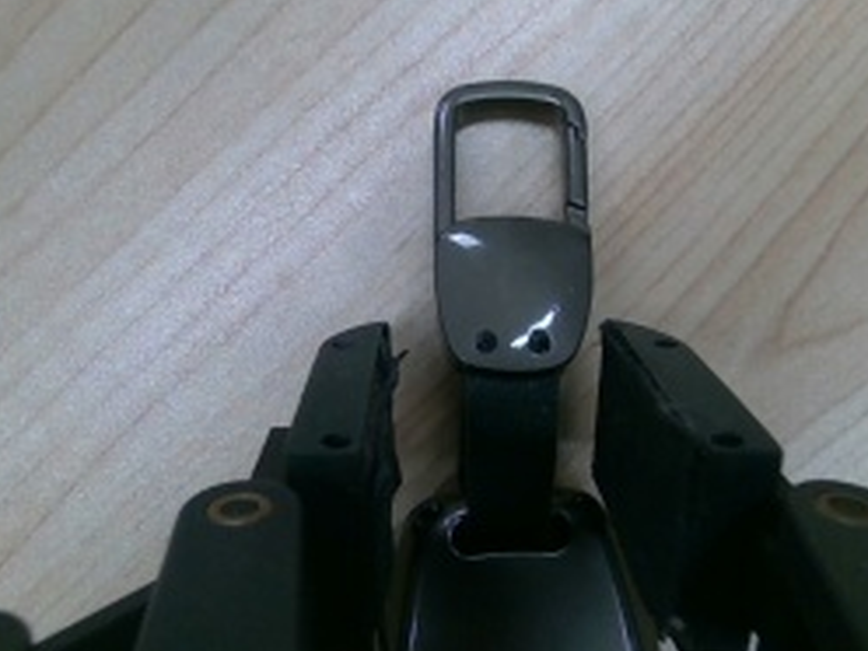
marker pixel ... No marker in view.
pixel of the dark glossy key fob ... [523, 642]
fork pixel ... Can't see any fork.
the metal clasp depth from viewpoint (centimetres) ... 11
